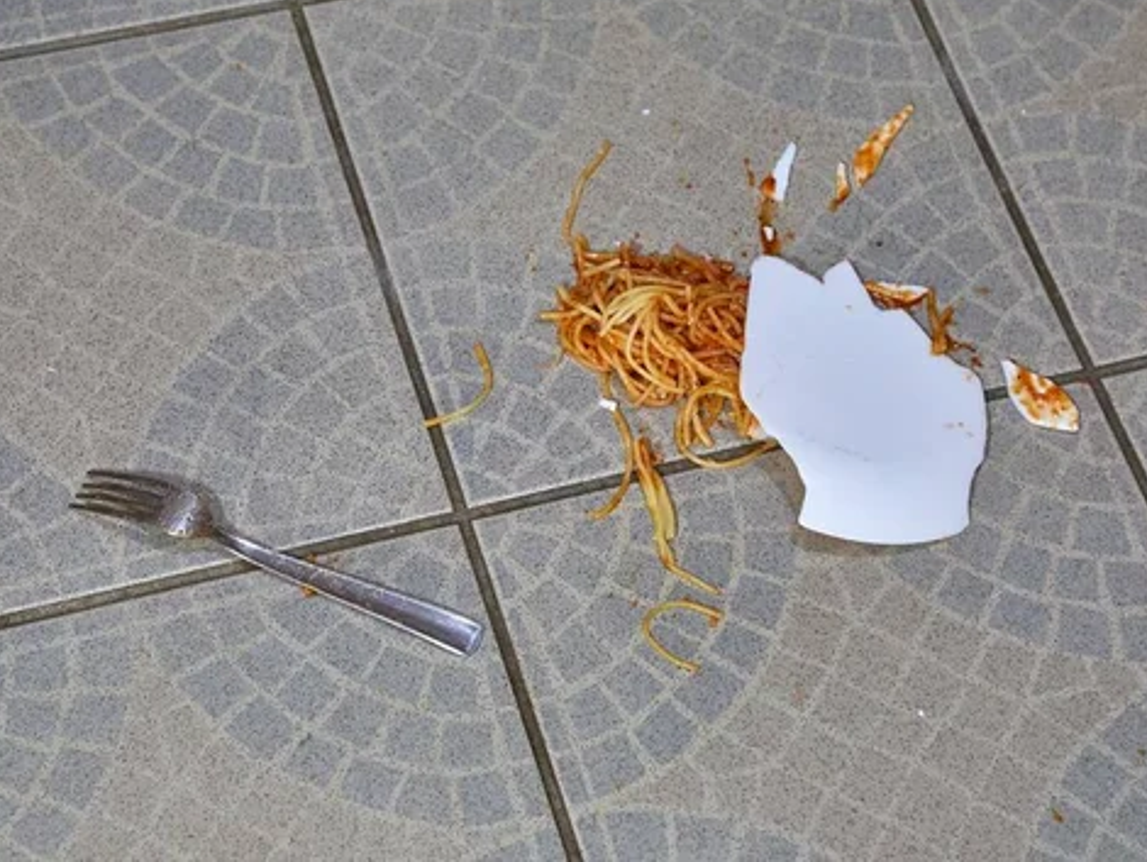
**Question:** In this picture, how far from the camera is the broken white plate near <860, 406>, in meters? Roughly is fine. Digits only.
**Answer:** 1.33

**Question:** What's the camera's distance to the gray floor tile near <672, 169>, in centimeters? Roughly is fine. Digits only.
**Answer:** 140

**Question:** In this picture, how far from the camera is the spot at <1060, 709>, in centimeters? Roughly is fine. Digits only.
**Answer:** 128

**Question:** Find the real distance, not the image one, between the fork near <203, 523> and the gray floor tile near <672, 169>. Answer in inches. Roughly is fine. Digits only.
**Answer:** 12

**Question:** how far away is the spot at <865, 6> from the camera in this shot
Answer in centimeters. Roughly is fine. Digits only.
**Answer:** 147

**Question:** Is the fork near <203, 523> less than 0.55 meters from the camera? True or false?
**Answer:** False

